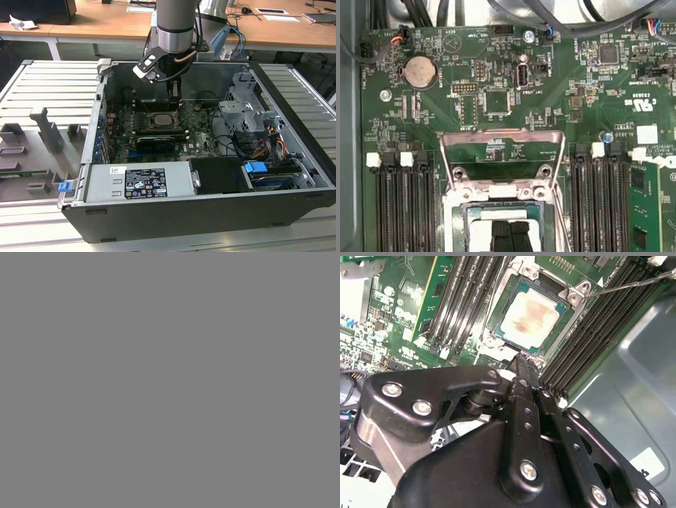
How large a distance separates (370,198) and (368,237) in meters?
0.025

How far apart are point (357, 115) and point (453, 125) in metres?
0.062

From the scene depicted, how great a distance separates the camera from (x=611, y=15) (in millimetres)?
234

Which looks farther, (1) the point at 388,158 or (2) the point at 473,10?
(2) the point at 473,10

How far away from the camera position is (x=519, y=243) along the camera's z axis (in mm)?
135

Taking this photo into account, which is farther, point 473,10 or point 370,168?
point 473,10

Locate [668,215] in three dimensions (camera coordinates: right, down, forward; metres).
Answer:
(0.102, 0.057, 0.224)

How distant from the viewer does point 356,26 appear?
0.210 metres

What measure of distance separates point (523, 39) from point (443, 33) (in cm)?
5.2

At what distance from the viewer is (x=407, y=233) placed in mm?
217

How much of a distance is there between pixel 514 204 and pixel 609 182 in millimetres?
61

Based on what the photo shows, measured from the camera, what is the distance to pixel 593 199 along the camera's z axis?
220 millimetres

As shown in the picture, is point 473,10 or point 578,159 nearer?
point 578,159

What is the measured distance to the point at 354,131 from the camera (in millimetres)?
209

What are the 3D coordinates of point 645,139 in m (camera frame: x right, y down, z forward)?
(0.088, 0.009, 0.223)

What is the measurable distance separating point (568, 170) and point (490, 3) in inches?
4.83

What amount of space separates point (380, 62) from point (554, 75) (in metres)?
0.114

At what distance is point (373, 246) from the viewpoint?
216 millimetres

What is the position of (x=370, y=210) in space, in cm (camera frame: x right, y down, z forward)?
(-8.8, 5.4, 21.6)

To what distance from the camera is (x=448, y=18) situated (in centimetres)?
23.1

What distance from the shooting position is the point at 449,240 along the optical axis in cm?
21.7
